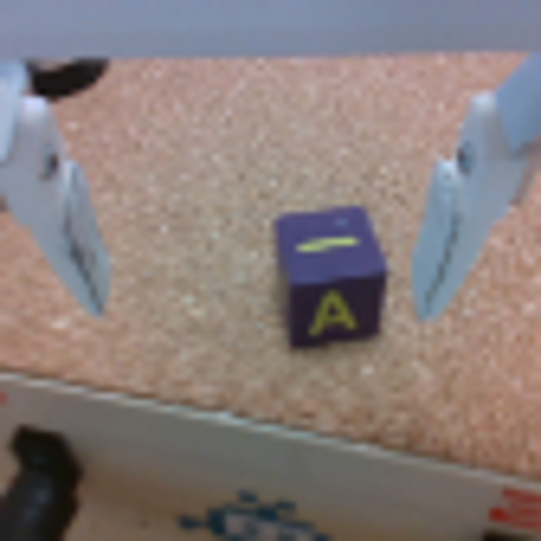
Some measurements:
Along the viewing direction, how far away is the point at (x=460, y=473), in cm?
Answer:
22 centimeters.
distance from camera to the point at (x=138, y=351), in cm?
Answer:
25 centimeters.
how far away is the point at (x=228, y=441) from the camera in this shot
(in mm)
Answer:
245 millimeters.
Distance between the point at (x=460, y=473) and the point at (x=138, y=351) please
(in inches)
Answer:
5 inches.
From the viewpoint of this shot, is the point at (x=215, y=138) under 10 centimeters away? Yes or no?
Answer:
No.
